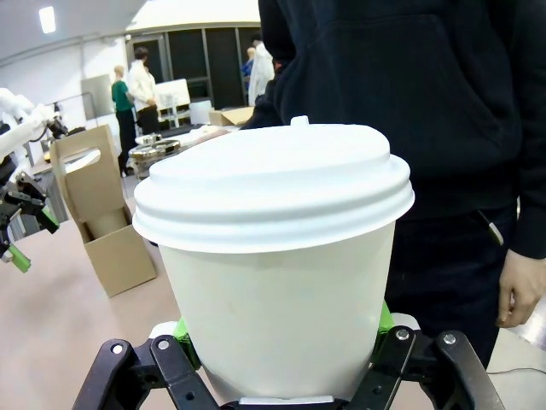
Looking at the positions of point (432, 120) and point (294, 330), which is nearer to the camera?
point (294, 330)

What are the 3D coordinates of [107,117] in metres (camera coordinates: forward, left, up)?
(5.147, 3.123, 1.797)

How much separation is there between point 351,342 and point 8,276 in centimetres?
68.0

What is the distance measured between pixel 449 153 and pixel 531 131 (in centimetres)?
10.8

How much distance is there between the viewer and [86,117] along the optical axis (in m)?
4.925

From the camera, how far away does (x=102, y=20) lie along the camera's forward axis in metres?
3.738

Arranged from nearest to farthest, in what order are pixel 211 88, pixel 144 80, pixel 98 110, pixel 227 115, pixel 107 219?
1. pixel 107 219
2. pixel 227 115
3. pixel 144 80
4. pixel 98 110
5. pixel 211 88

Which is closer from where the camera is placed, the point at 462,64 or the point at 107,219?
the point at 462,64

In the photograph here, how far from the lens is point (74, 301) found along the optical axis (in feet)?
1.280

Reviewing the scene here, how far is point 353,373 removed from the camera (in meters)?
0.092

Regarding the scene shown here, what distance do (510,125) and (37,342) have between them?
0.613 meters

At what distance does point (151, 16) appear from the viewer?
15.804 ft

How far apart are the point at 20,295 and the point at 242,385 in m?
0.542

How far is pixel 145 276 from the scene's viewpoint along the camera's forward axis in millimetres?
423

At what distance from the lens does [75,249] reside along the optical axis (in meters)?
0.541

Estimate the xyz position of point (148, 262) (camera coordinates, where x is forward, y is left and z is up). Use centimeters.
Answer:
(42.1, 18.0, -7.2)

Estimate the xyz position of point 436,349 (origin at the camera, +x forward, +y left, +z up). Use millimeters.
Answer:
(84, -53, -44)

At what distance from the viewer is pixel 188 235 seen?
66mm

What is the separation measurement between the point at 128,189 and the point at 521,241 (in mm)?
4005

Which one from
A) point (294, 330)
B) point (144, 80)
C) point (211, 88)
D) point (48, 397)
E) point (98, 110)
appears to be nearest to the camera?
point (294, 330)

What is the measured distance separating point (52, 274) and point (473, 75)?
0.680 metres

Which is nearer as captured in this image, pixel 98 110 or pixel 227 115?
pixel 227 115

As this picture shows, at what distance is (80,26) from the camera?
362.0 cm
